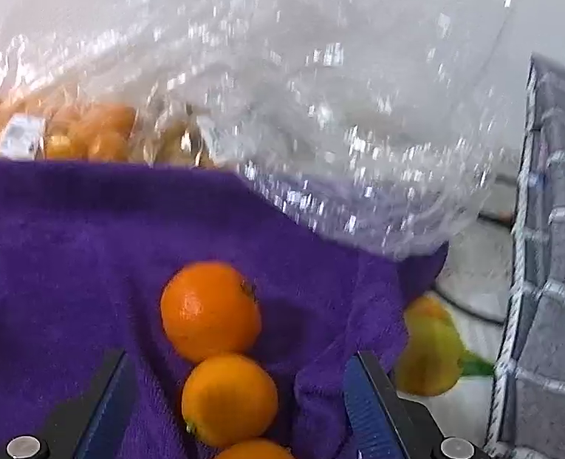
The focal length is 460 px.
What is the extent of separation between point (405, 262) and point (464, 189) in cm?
5.0

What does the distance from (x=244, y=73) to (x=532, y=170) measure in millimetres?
189

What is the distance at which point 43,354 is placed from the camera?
0.594 ft

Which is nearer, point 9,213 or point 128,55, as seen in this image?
point 9,213

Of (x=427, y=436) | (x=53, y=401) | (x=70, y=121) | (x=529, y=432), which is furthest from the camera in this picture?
(x=70, y=121)

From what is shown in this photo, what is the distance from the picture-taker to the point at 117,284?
0.22m

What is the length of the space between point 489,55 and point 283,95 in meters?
0.12

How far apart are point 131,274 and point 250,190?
77mm

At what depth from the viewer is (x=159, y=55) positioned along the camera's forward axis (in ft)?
1.08

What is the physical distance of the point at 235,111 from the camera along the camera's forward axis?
26.8 centimetres

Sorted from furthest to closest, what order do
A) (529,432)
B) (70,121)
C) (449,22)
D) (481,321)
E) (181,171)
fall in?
(70,121) > (181,171) > (481,321) > (449,22) > (529,432)

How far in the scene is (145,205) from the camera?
0.842 feet

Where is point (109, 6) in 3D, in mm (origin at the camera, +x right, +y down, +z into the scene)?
(-138, -186, 324)

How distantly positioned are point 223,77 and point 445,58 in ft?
0.46

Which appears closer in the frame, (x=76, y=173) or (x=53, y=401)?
(x=53, y=401)

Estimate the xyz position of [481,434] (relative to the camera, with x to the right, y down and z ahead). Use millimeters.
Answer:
(86, 85, 165)

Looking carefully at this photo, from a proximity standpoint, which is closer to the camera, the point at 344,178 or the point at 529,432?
the point at 529,432

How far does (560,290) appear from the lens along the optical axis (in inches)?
7.11

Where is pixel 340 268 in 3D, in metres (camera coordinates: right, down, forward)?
(0.028, 0.019, 0.216)

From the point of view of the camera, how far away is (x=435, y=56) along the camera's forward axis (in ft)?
0.69

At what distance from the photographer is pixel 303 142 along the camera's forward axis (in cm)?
25.7

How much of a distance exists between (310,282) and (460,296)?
83 mm

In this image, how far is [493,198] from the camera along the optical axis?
290mm
